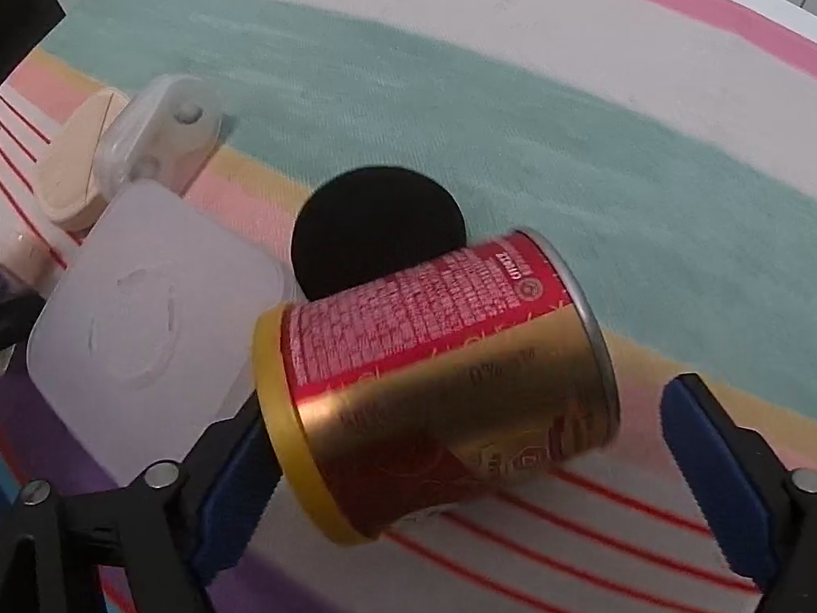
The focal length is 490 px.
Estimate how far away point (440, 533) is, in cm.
11.4
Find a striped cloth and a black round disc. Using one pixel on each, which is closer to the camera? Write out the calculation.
Striped cloth: pixel (742, 188), depth ≈ 16.3 cm
Black round disc: pixel (372, 221), depth ≈ 14.2 cm
Comparison: 14.2 < 16.3
Closer to the camera: black round disc
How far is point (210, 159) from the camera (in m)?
0.170
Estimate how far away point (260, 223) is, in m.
0.157
